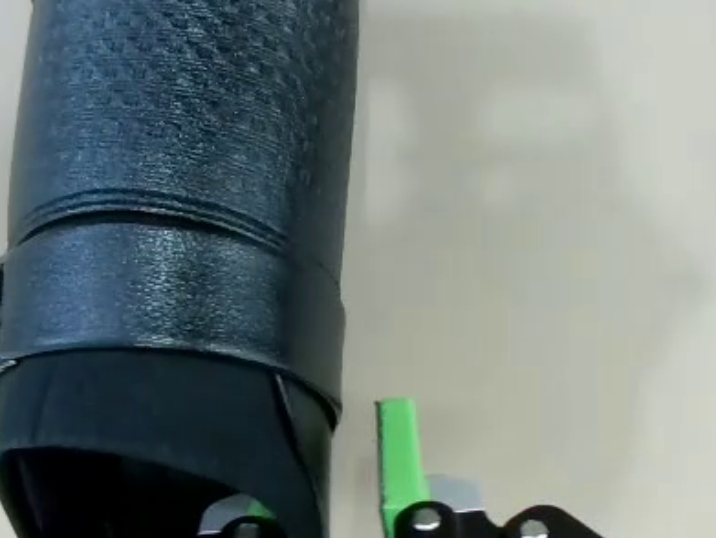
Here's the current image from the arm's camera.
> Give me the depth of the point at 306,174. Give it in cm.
Around 11.9 centimeters.
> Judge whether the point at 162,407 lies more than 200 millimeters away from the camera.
no
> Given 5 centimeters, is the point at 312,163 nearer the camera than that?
no
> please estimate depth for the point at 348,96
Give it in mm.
About 133 millimeters.
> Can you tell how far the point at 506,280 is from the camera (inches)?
I'd say 7.6 inches.
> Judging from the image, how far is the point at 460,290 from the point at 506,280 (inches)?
Estimated: 0.5 inches.
